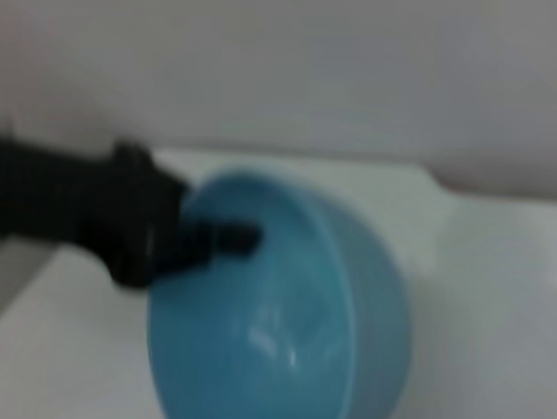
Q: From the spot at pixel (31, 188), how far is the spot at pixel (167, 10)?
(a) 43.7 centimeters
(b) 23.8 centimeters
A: b
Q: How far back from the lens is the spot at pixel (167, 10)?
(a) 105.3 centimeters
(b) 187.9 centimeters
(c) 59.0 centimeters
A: c
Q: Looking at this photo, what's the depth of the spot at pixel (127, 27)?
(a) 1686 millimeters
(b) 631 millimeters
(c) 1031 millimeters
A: b
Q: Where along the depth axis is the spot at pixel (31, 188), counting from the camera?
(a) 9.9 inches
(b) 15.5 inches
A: b
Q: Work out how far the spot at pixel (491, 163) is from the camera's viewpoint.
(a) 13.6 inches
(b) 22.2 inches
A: b
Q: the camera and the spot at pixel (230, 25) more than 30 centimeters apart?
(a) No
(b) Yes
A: b
